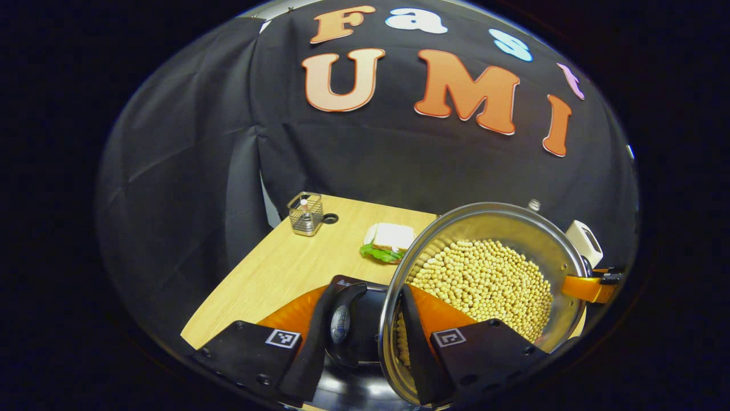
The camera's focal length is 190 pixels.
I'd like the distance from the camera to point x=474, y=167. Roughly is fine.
Roughly 55 centimeters
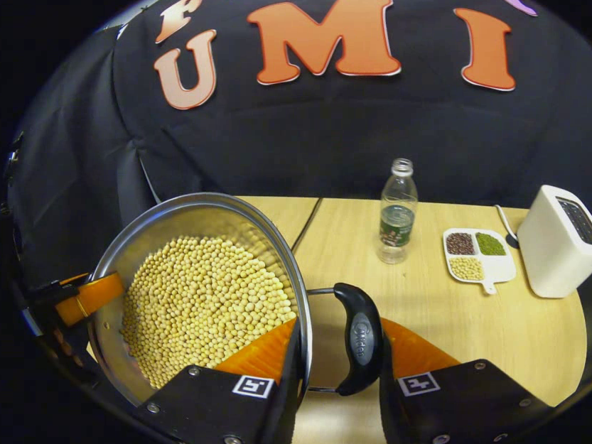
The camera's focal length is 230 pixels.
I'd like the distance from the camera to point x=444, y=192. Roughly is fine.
Roughly 61 centimeters
